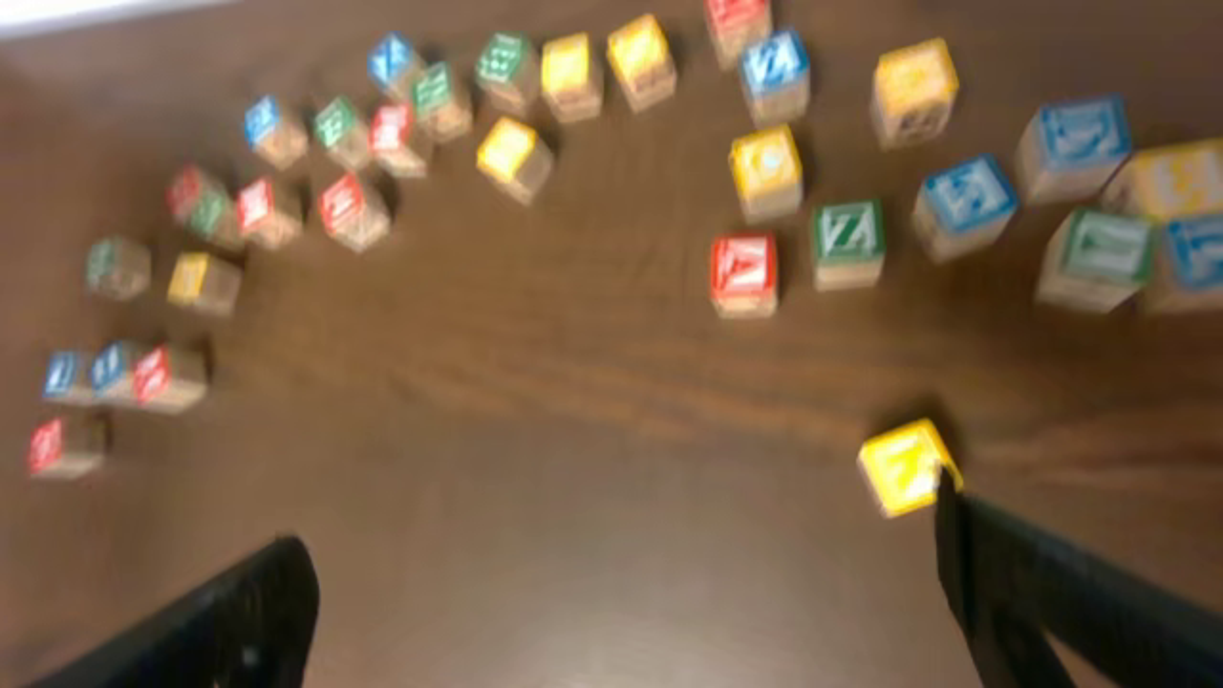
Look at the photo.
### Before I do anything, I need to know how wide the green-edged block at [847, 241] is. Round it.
1 inch

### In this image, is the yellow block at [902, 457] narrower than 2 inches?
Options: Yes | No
Yes

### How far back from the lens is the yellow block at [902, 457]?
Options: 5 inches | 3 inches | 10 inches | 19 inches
10 inches

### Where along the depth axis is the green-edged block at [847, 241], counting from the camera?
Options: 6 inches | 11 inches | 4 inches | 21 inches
11 inches

